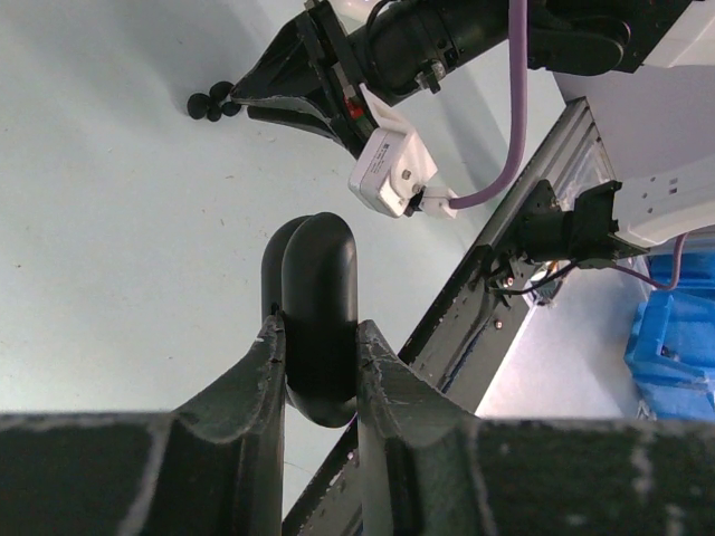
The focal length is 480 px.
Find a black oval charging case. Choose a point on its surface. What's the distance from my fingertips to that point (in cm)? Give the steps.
Where the fingertips would meet: pixel (327, 330), depth ≈ 14.9 cm
Black oval charging case: pixel (316, 280), depth ≈ 13.7 cm
Forward = object depth - fingertip depth = 13.7 - 14.9 = -1.2 cm
Right of the fingertips ≈ -0.3 cm
Down from the fingertips ≈ -1.6 cm
Straight-line distance = sqrt(forward^2 + right^2 + down^2) = sqrt((-1.2)^2 + (-0.3)^2 + (-1.6)^2) = 2.0 cm
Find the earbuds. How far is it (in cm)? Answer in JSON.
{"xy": [212, 103], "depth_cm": 37.5}
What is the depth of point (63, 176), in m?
0.314
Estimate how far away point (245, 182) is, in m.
0.397
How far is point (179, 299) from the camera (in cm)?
35.8
